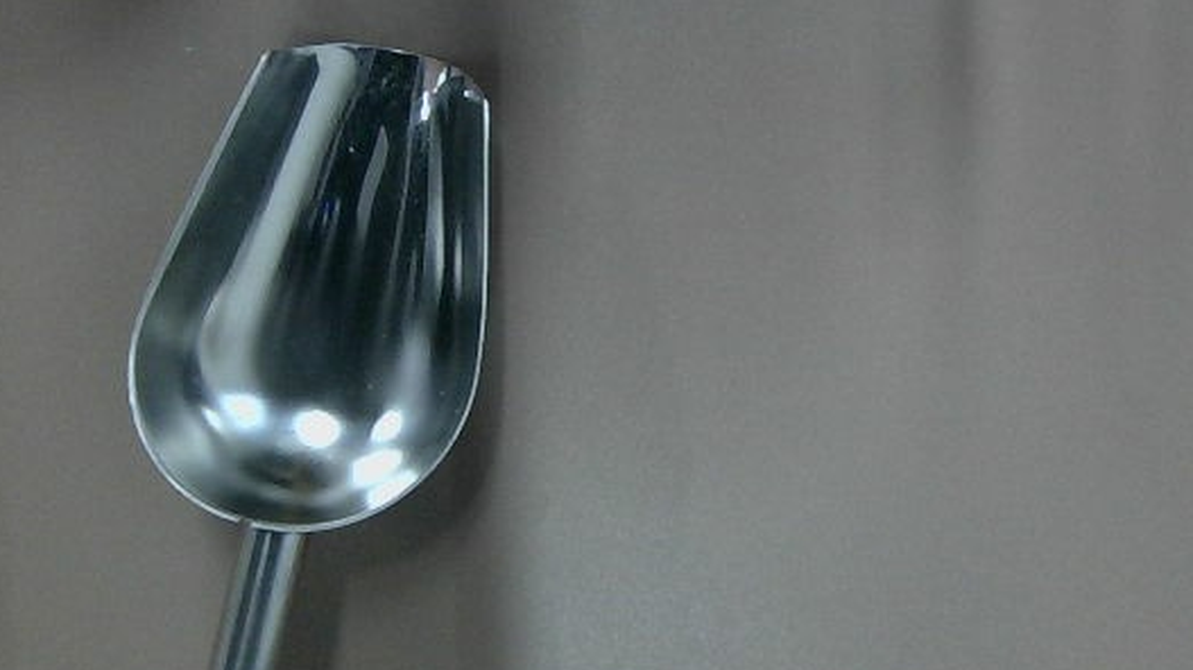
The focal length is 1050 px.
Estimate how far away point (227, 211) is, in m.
0.292
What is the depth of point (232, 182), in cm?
29.5
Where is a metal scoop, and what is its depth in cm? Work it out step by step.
Position in the image: (309, 342)
Endpoints: (132, 357), (419, 480)
Apparent size = √((419 - 132)² + (480 - 357)²) = 312 px
True size ≈ 8.3 cm
Distance from the camera = focal length · true size / apparent size = 1050 · 8.3 / 312 = 27.9 cm
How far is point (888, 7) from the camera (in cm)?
33.5
